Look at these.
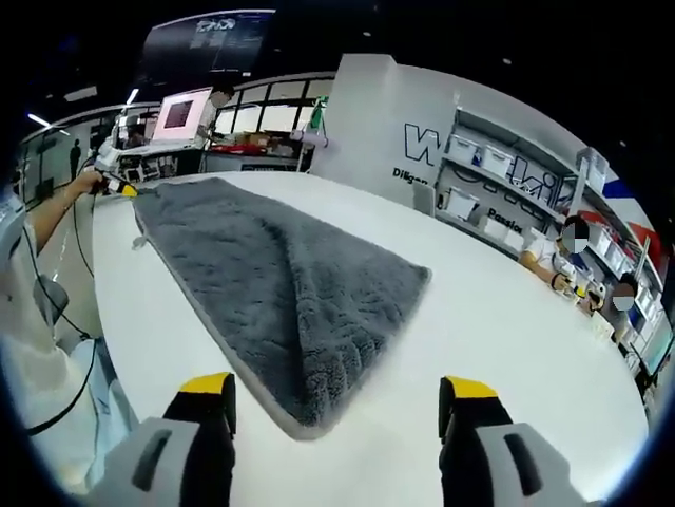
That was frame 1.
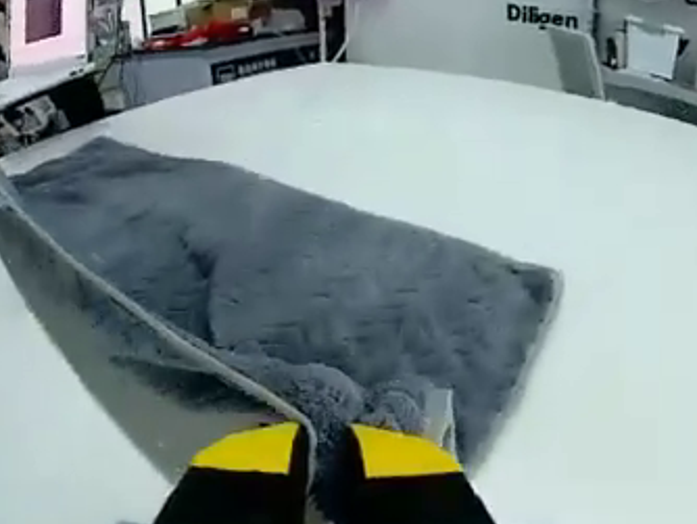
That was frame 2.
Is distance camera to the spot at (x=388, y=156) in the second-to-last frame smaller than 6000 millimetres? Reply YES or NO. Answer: YES
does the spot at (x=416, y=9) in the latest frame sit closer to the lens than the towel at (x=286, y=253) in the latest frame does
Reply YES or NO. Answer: NO
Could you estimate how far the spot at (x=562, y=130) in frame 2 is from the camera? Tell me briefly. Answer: About 650 millimetres.
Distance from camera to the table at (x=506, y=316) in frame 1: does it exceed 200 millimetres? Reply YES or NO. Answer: YES
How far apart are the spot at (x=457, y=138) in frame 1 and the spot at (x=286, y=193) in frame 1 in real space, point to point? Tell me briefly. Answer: Best guess: 1932 millimetres.
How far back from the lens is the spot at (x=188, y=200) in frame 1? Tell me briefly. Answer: The depth is 404 millimetres.
